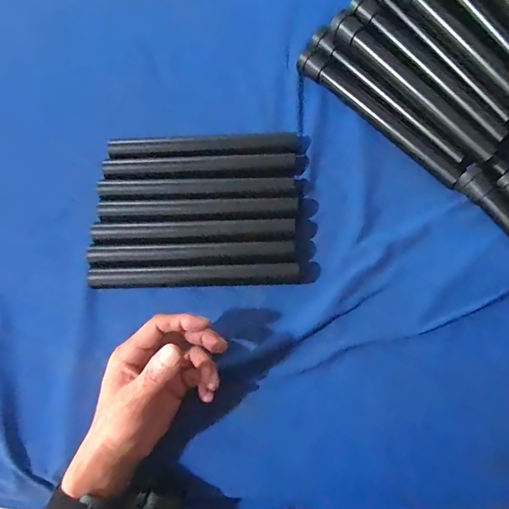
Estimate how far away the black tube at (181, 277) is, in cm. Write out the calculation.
Opposite edges: (86, 279), (300, 273)
Real span ~ 23.0 cm
Span in the image = sqrt((300 - 86)**2 + (279 - 273)**2) = 214 px
Focal length ~ 390 px
Distance from the camera = focal length * real span / span in the image = 390 * 23.0 / 214 = 41.9 cm
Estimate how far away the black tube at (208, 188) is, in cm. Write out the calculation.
Opposite edges: (96, 191), (297, 186)
Real span ~ 23.0 cm
Span in the image = sqrt((297 - 96)**2 + (191 - 186)**2) = 201 px
Distance from the camera = focal length * real span / span in the image = 390 * 23.0 / 201 = 44.6 cm
